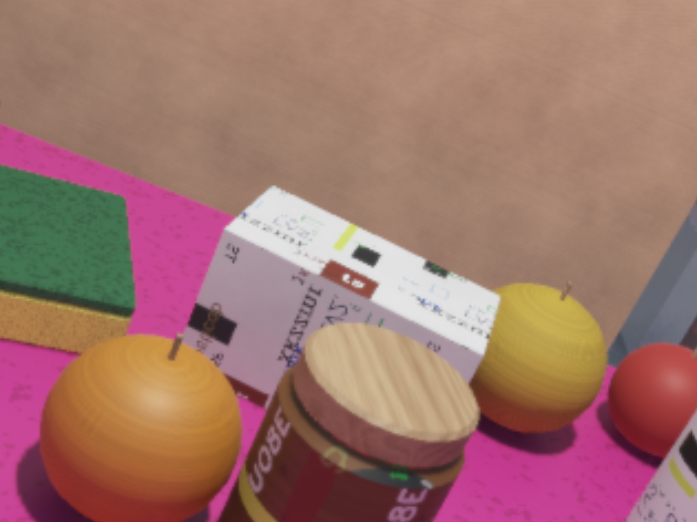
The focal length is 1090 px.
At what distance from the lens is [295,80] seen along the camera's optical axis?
0.887 m

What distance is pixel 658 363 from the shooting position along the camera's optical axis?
59.2cm

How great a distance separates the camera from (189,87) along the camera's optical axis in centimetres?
89.5

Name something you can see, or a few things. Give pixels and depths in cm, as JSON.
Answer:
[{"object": "jar", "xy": [344, 481], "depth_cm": 35.3}, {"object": "sponge", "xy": [45, 262], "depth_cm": 48.3}]

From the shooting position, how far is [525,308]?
547 millimetres

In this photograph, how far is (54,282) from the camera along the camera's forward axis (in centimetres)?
47.2

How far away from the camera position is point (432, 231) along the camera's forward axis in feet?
3.062

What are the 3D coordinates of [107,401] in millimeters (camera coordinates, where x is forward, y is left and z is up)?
(370, 81, -47)

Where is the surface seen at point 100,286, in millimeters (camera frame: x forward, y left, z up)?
(483, 108, -11)

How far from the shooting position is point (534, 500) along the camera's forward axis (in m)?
0.526

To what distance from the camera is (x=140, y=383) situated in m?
0.374
